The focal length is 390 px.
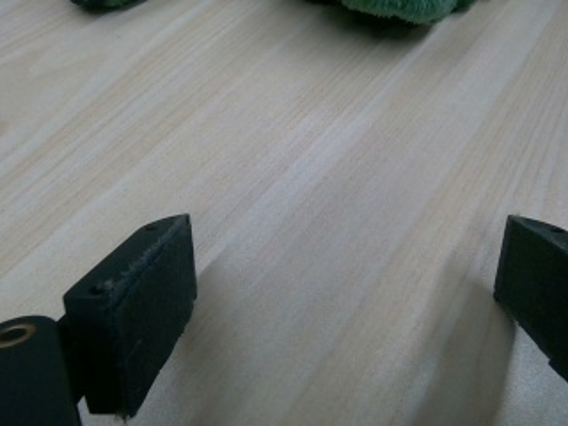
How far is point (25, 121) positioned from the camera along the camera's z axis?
13.8 centimetres

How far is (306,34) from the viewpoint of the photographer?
152 millimetres

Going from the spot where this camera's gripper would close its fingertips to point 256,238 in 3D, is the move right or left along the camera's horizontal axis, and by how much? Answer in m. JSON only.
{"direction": "left", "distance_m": 0.026}

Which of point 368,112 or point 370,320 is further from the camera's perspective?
point 368,112

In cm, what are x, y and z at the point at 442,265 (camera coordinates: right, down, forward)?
(4.4, 1.5, 10.4)

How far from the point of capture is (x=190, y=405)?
0.093 meters

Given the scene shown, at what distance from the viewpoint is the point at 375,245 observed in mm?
108

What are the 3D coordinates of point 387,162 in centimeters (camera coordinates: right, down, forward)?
(3.3, -1.6, 12.1)

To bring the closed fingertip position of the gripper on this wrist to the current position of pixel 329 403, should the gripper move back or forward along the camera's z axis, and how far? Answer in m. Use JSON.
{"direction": "back", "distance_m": 0.022}

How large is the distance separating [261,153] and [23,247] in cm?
7.4

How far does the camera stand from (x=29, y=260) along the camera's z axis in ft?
0.373

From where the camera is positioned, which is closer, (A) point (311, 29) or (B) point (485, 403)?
(B) point (485, 403)

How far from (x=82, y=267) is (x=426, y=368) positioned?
0.315 ft

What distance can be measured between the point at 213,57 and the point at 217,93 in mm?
18

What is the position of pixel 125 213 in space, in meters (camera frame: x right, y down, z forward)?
(-0.047, 0.000, 0.119)

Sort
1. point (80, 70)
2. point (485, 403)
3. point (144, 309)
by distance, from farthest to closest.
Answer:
point (80, 70) > point (485, 403) > point (144, 309)

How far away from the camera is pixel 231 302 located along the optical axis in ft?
0.341

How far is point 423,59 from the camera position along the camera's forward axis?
142 millimetres

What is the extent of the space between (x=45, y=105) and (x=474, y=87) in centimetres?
15.3

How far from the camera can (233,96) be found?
13.8cm

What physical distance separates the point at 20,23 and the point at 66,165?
80 mm

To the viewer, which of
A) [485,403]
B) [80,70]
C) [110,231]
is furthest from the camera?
[80,70]

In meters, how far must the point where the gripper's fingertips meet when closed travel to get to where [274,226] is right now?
0.021

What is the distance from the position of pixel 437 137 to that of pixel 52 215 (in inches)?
4.85

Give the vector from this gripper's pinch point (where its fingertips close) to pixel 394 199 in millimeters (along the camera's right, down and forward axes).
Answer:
(16, -12, 3)

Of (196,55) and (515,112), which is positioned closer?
(515,112)

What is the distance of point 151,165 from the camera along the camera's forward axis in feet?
0.415
